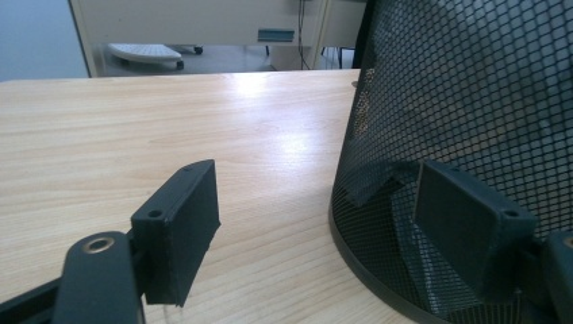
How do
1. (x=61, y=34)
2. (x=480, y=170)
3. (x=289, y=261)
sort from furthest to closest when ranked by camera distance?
(x=61, y=34)
(x=289, y=261)
(x=480, y=170)

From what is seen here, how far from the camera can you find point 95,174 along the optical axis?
274mm

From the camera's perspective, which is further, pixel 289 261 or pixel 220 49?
pixel 220 49

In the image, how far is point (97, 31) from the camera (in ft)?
4.069

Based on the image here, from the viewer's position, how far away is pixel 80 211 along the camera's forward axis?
9.43 inches

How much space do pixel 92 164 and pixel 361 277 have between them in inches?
10.62

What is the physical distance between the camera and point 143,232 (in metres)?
0.069

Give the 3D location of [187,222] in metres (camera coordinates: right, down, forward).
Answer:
(-0.027, 0.016, 0.079)

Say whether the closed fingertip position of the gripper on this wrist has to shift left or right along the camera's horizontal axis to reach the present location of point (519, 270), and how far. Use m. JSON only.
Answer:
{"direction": "right", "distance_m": 0.045}

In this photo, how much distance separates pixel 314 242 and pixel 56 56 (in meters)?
1.458

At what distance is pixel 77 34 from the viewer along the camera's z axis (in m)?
1.201

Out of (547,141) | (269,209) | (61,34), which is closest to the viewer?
(547,141)

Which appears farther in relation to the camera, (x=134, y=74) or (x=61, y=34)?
(x=134, y=74)

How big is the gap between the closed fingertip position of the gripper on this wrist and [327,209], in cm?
17.8

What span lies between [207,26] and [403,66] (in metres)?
1.460

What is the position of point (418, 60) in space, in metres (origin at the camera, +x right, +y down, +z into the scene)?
(0.068, -0.053, 0.153)

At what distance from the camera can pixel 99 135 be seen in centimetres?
32.0

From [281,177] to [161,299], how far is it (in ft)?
0.790

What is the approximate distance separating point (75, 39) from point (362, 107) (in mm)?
1441

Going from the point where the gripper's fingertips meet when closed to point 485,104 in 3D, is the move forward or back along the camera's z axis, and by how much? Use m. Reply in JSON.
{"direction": "forward", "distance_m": 0.020}

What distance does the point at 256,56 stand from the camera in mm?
2391

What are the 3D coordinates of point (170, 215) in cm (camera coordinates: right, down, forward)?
(-2.8, 1.3, 7.1)

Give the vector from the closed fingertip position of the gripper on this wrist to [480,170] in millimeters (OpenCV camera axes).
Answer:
(86, -3, 30)

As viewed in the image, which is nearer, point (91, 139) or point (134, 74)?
point (91, 139)

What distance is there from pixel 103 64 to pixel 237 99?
5.293 ft

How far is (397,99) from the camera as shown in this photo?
16.9 centimetres

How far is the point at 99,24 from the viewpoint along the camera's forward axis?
48.35 inches
